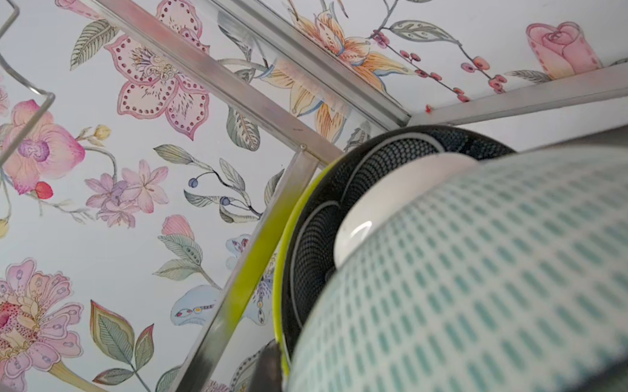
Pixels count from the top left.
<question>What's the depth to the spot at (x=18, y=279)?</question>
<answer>The camera is 48.8 centimeters from the spot at (x=18, y=279).</answer>
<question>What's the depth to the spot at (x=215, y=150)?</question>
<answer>The camera is 54.0 centimeters from the spot at (x=215, y=150).</answer>
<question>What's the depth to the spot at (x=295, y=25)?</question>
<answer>The camera is 51.9 centimeters from the spot at (x=295, y=25).</answer>
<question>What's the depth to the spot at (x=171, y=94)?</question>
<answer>The camera is 51.8 centimeters from the spot at (x=171, y=94).</answer>
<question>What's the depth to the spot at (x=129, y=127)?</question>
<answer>The camera is 50.7 centimeters from the spot at (x=129, y=127).</answer>
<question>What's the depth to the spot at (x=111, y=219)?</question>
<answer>The camera is 51.1 centimeters from the spot at (x=111, y=219).</answer>
